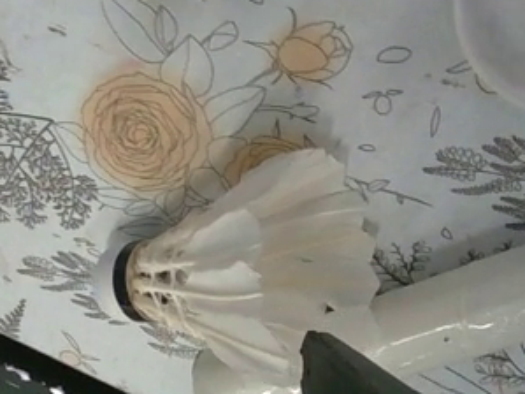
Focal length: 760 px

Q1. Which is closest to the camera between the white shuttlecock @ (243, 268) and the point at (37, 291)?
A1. The white shuttlecock @ (243, 268).

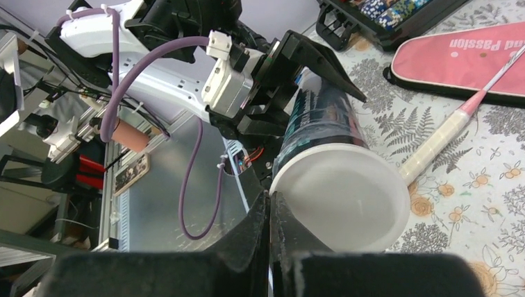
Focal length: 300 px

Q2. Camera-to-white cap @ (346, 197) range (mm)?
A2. 136 mm.

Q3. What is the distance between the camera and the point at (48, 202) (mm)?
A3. 2389 mm.

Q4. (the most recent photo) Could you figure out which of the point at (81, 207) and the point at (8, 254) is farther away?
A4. The point at (81, 207).

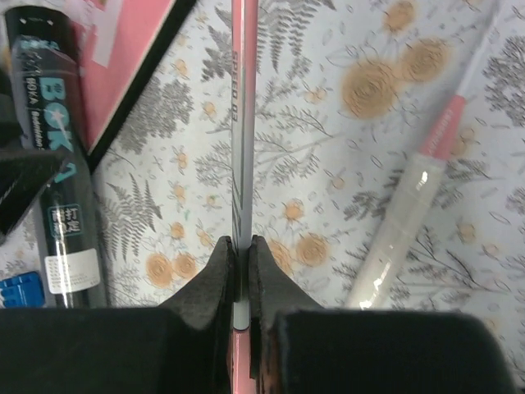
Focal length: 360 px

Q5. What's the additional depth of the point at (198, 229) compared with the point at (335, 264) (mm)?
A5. 65 mm.

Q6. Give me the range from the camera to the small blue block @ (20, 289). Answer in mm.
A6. 498 mm.

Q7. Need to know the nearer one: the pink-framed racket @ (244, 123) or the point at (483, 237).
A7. The pink-framed racket @ (244, 123).

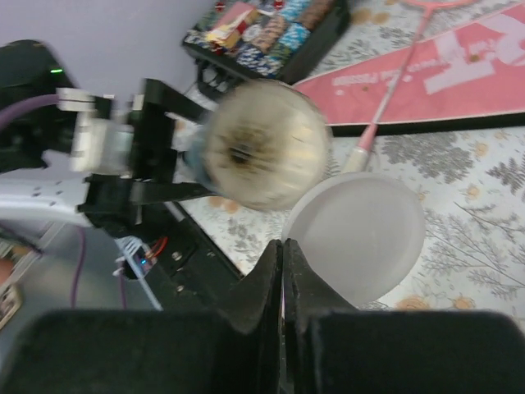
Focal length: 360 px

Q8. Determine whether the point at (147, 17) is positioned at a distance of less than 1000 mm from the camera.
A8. Yep.

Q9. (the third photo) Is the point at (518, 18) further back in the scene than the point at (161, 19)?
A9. Nope.

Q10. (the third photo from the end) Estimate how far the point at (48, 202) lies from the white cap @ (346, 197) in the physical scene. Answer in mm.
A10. 2866 mm.

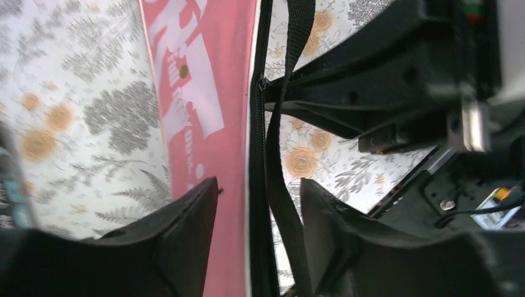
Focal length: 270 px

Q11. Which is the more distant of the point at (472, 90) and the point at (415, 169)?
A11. The point at (415, 169).

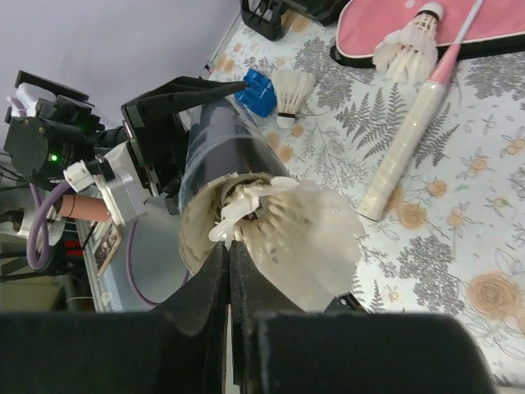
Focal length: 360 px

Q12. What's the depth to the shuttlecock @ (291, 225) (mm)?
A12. 171 mm.

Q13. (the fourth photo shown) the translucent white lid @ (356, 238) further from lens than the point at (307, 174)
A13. Nope.

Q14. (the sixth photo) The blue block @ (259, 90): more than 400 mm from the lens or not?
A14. Yep.

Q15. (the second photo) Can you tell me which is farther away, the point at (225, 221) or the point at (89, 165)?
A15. The point at (89, 165).

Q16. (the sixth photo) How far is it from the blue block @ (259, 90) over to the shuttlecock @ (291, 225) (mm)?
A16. 441 mm.

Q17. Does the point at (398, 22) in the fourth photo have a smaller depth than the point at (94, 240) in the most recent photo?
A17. Yep.

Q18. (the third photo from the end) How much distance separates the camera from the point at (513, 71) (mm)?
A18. 422 mm.

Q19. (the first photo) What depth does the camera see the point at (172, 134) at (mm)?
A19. 227 mm.

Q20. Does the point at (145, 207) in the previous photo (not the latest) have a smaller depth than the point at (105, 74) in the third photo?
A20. Yep.

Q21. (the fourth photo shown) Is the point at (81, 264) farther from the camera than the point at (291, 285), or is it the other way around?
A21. The point at (81, 264).

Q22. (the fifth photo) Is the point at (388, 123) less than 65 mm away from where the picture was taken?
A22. Nope.

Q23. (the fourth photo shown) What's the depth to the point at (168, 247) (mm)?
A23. 613 mm.

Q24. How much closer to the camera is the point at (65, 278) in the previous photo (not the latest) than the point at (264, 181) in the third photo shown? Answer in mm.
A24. 292 mm.

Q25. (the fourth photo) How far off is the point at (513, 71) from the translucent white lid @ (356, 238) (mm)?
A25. 413 mm.

